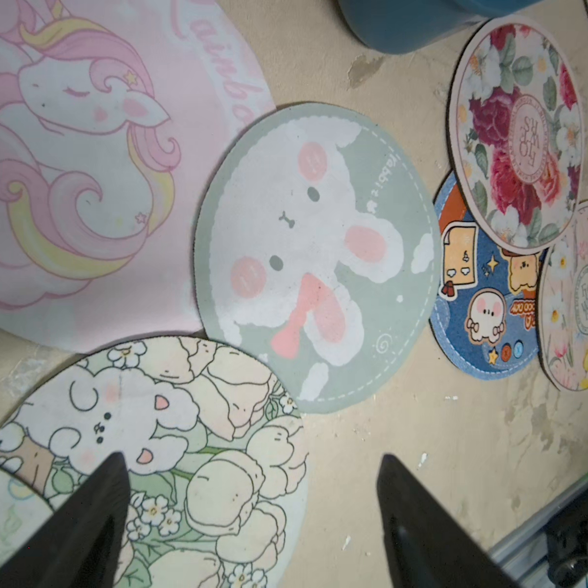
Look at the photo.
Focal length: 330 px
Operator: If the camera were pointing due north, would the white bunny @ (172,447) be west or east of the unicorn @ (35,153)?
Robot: East.
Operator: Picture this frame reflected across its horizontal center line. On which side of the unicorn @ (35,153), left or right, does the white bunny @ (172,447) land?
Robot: Right.
